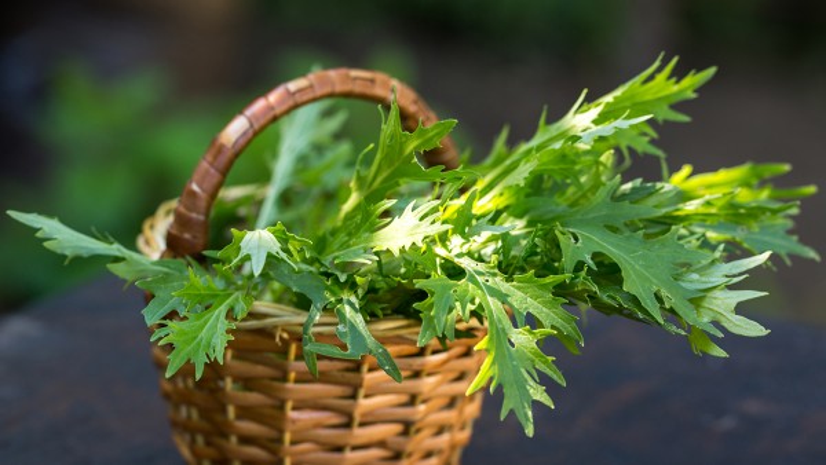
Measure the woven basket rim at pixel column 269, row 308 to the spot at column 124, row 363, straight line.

Approximately 37.6 cm.

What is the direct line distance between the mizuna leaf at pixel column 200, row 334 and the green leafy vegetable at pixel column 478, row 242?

My estimate is 16.2 cm.

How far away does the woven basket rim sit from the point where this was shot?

That's 92.0 cm.

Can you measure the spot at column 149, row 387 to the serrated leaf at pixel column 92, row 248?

I'd say 29.1 cm.

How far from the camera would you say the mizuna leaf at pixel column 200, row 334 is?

Around 88.7 cm.

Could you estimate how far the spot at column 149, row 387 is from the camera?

Somewhere near 122.9 cm.

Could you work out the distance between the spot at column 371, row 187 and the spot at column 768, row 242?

Somewhere around 25.0 cm.

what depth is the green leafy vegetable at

Somewhere near 93.3 cm.

